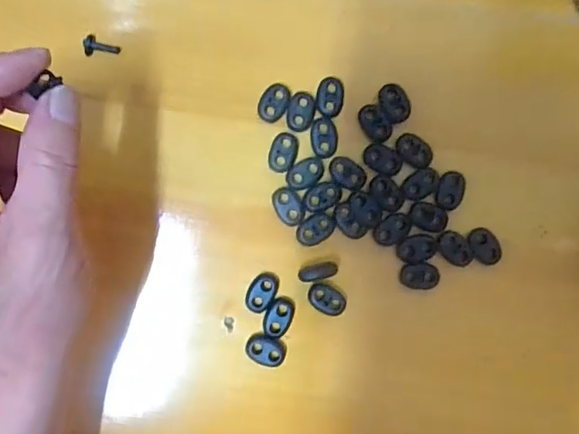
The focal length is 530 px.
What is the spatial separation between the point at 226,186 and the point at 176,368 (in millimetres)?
108

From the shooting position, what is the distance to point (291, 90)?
0.290 meters

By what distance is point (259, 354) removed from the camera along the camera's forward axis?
0.288 m

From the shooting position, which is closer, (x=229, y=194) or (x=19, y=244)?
(x=19, y=244)

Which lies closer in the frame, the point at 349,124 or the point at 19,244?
the point at 19,244

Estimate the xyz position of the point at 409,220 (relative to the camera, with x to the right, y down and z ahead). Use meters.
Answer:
(0.067, 0.002, 0.295)

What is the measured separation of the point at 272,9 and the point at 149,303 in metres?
0.179

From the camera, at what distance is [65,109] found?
20.6cm

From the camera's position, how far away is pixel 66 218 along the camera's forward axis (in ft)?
0.658

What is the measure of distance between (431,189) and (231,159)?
11.5cm

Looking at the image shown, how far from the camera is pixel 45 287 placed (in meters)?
0.197

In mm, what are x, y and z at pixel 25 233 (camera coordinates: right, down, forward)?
(-97, 6, 193)

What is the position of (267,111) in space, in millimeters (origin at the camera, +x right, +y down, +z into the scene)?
(-12, -58, 290)

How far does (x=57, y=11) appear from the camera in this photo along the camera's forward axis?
281 mm

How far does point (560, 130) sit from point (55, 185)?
0.273m

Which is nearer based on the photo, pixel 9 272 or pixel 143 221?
pixel 9 272

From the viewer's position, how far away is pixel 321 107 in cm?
29.1

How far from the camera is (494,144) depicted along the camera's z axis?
31.0cm

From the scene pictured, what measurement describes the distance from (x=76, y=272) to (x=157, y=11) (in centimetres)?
15.5

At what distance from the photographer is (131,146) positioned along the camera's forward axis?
291 mm
